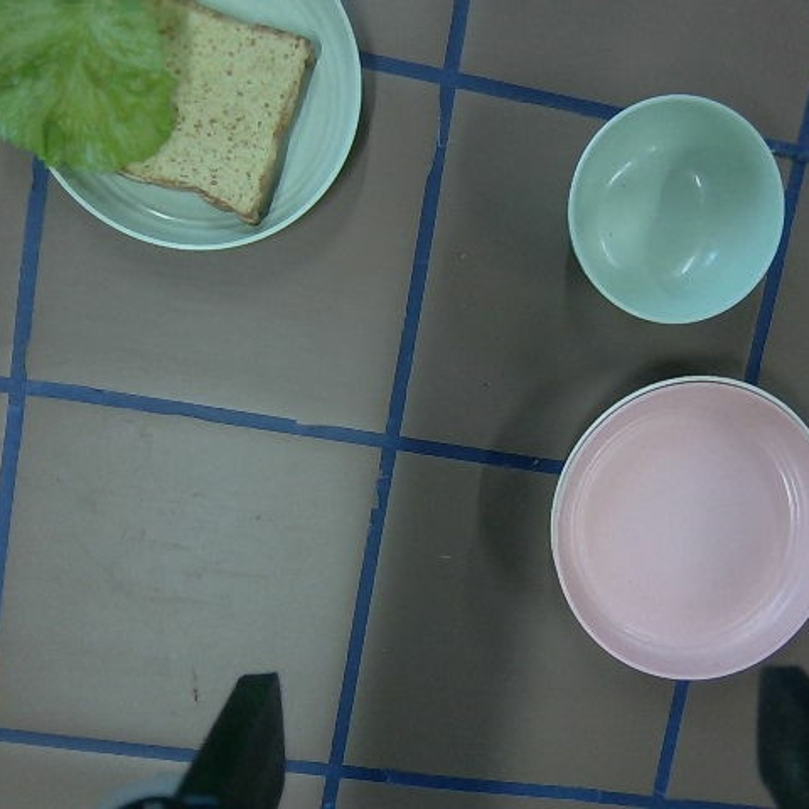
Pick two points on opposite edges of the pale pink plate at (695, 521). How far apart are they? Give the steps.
True size ≈ 21.0 cm
Edge pixels: (694, 378), (694, 678)
Size in the image = 678 - 378 = 300 px
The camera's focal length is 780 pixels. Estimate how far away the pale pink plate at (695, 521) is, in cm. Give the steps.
Depth = focal length · true size / size in the image = 780 · 21.0 / 300 = 54.6 cm
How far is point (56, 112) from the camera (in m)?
0.46
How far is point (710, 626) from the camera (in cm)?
55.9
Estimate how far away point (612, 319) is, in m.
0.54
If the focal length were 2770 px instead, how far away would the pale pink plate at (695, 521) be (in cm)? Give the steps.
Depth = focal length · true size / size in the image = 2770 · 21.0 / 300 = 193.9 cm
